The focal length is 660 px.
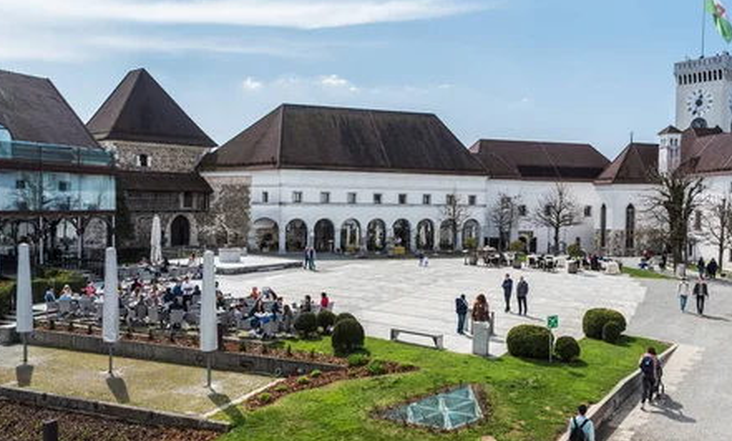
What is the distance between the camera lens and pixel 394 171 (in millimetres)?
54606

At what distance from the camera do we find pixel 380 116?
58979 millimetres

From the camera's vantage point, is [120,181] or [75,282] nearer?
[75,282]

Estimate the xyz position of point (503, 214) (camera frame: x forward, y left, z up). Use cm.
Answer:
(5929, -1252, 53)

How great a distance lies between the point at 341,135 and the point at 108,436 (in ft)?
143

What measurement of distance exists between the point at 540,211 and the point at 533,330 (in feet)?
146

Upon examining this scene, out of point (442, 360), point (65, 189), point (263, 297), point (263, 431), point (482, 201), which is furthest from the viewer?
point (482, 201)

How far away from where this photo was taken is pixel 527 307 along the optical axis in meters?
26.0

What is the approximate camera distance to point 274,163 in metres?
51.7

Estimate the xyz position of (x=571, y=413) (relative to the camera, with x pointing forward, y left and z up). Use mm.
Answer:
(13814, -4341, -4071)

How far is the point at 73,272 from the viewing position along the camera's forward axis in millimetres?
28557

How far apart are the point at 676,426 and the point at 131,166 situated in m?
46.2

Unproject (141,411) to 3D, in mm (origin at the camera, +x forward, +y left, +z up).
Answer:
(14193, 4697, -4024)

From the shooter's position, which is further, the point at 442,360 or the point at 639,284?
the point at 639,284

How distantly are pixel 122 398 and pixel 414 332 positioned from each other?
338 inches

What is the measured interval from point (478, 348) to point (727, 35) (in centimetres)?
7291

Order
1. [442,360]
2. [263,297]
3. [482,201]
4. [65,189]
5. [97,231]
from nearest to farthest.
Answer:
1. [442,360]
2. [263,297]
3. [65,189]
4. [97,231]
5. [482,201]

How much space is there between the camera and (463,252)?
54.2 metres

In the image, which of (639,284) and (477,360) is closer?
(477,360)

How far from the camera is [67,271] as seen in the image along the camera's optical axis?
28792 millimetres

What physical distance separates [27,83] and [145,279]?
1803cm

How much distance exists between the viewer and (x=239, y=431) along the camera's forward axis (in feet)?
42.7

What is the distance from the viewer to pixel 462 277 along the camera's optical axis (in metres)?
36.6
